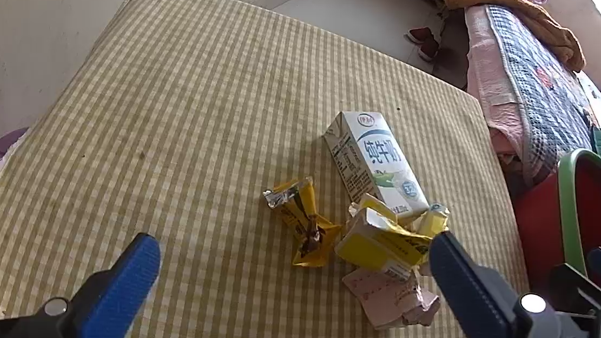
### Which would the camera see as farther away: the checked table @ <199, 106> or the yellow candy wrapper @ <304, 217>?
The checked table, I'd say.

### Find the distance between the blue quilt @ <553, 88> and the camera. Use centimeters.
Depth: 70.7 centimeters.

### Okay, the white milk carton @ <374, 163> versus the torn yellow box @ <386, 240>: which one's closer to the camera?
The torn yellow box.

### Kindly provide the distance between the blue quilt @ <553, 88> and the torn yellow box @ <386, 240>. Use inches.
Best guess: 33.0 inches.

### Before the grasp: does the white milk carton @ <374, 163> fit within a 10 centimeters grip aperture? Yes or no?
Yes.

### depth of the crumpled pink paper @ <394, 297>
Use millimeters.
It's about 219 millimeters away.

